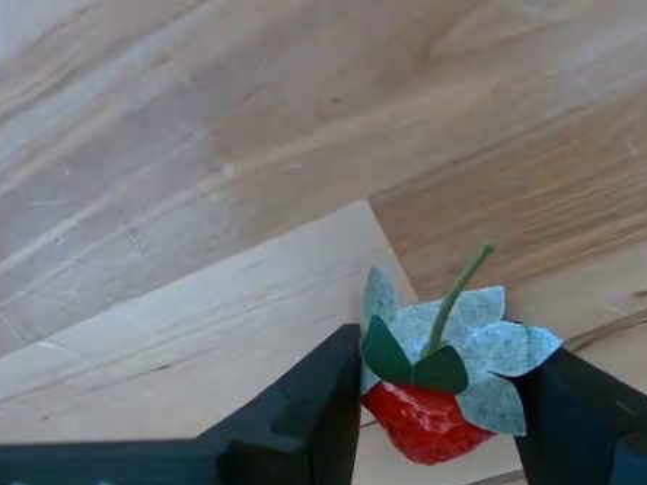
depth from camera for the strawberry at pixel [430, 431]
90 millimetres
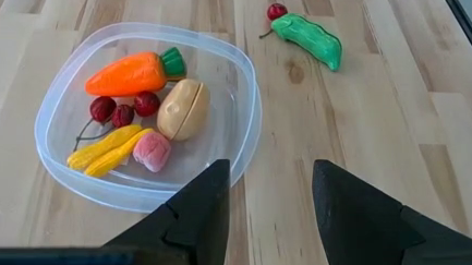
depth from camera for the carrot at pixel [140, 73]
318 millimetres
